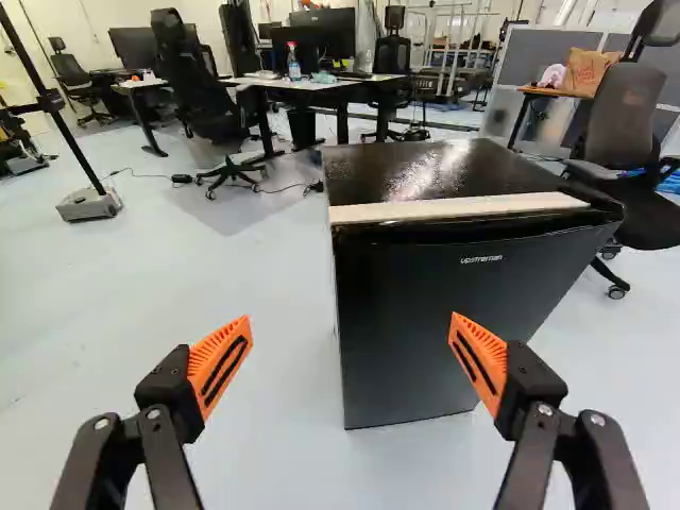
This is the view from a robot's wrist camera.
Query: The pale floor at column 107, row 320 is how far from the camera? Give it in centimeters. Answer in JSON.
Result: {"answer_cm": 120.2}
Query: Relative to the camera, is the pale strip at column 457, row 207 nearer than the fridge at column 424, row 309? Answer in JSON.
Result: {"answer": true}
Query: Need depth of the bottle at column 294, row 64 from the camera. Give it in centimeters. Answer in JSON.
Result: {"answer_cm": 185.3}
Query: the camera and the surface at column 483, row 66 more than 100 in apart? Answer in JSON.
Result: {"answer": true}
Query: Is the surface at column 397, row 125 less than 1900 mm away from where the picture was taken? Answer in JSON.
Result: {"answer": false}
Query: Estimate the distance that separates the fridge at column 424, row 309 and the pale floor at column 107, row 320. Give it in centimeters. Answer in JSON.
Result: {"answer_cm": 150.6}
